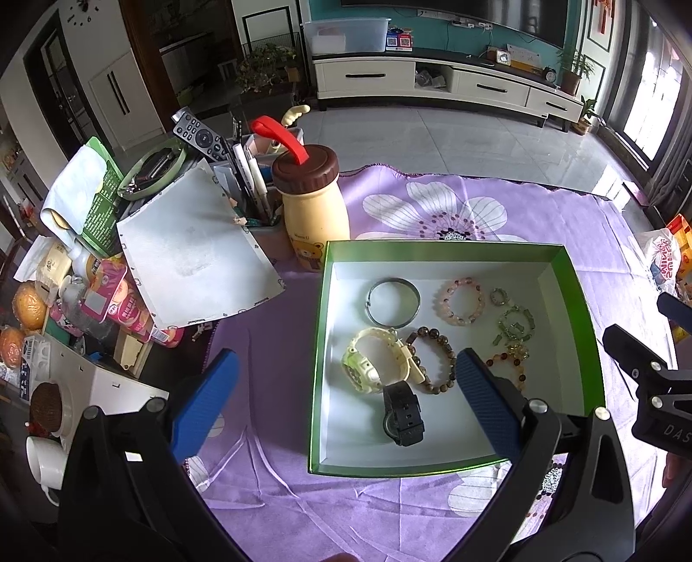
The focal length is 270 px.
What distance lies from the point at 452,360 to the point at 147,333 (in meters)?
0.32

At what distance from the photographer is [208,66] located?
2.16 m

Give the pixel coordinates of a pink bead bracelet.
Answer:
(461, 301)

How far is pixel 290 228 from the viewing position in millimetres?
270

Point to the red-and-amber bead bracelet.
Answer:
(506,368)

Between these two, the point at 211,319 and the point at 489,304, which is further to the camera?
the point at 489,304

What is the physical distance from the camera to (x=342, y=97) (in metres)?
1.40

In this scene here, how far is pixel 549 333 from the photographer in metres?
0.25

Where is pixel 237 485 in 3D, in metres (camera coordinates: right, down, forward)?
(-0.112, 0.216, 0.190)

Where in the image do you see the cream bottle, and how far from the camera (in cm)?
[314,208], 24.1 cm

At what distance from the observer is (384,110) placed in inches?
57.40

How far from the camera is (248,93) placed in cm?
132.7

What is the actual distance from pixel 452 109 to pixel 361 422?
1.88 metres

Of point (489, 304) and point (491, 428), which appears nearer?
point (491, 428)

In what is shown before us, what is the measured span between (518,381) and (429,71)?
1794 mm

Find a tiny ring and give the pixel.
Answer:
[500, 297]

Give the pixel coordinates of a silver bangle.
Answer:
(392, 301)

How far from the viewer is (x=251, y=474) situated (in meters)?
0.20

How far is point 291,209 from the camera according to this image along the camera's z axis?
244 millimetres

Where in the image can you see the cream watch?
(376, 361)

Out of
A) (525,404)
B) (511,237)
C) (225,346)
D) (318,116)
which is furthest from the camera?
(318,116)

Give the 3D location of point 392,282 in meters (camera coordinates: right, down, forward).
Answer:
(0.053, 0.009, 0.302)

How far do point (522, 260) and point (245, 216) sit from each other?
0.33 meters
